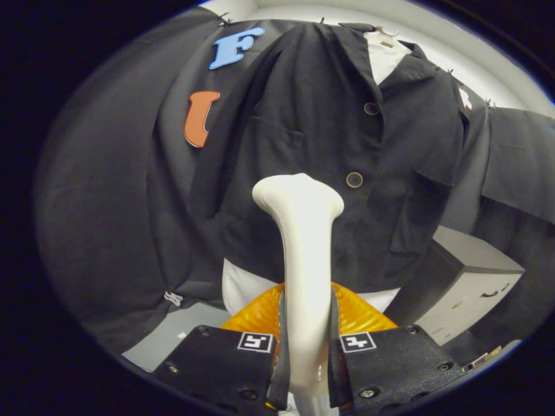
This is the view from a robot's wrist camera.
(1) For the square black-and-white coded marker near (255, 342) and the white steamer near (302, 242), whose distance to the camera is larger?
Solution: white steamer
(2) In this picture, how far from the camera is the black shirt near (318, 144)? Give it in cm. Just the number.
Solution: 22.9
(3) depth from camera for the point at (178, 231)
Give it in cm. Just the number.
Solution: 86.2
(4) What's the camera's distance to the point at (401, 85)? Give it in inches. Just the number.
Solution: 7.4
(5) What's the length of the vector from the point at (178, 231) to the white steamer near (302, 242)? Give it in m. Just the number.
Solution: 0.911
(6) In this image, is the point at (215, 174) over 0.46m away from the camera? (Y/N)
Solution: N
